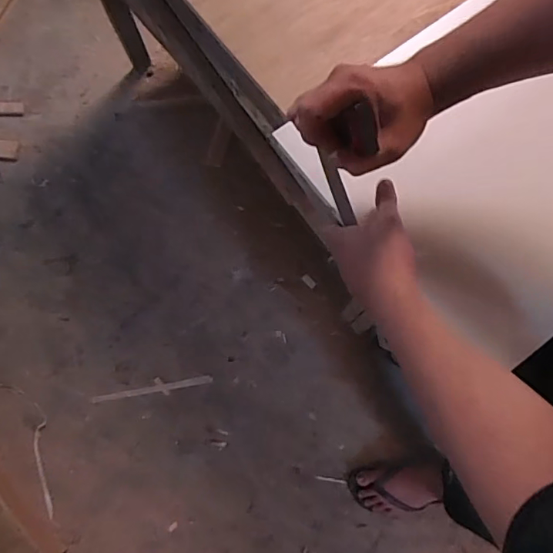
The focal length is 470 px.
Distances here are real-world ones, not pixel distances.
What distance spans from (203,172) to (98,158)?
33.2 cm

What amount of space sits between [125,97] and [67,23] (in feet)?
1.214

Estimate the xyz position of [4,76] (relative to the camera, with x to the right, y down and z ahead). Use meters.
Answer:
(-0.888, -0.652, 1.537)

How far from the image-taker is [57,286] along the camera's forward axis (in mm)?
1381

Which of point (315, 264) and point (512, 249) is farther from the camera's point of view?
point (315, 264)

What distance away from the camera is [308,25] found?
0.612 m

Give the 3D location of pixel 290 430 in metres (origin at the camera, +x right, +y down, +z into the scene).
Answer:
(0.040, 0.428, 1.312)

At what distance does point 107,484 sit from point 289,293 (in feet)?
2.353

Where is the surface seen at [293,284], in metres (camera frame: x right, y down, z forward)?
(0.051, 0.024, 1.390)

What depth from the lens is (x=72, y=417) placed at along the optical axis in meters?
1.315

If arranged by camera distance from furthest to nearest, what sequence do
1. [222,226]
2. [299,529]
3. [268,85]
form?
[222,226] → [299,529] → [268,85]

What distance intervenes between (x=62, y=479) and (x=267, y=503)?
55.5cm

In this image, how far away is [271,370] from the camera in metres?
1.355

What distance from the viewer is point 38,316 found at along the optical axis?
1.367m

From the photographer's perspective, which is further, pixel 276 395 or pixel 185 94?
pixel 185 94

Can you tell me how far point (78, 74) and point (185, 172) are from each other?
51.2 centimetres

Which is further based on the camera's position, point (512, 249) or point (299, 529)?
point (299, 529)

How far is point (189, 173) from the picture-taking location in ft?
4.741

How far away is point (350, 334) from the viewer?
1.363 m

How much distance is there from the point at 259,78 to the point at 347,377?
95.5 centimetres

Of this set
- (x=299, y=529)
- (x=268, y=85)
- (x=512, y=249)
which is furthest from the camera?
(x=299, y=529)

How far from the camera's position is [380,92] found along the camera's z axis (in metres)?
0.378

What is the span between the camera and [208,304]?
1.378 m
